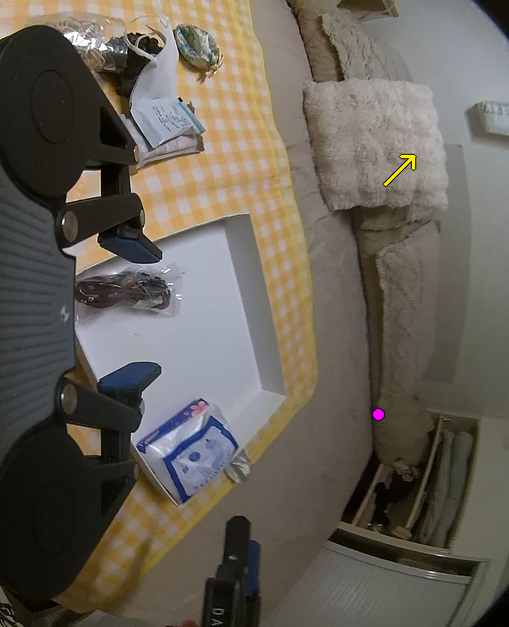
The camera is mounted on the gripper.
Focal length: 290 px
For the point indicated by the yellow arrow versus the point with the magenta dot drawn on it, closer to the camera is the point indicated by the yellow arrow.
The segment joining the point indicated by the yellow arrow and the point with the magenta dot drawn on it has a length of 103.6 cm.
